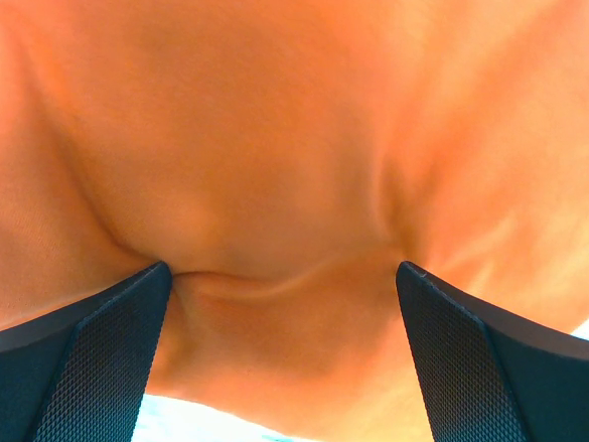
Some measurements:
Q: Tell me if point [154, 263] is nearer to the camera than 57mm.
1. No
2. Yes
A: 1.
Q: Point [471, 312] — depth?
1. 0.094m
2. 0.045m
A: 1.
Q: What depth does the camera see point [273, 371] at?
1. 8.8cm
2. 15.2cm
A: 2.
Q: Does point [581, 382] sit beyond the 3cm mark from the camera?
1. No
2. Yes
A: 2.
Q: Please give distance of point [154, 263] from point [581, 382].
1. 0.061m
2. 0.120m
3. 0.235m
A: 2.
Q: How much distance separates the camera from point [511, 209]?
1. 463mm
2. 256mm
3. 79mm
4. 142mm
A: 4.
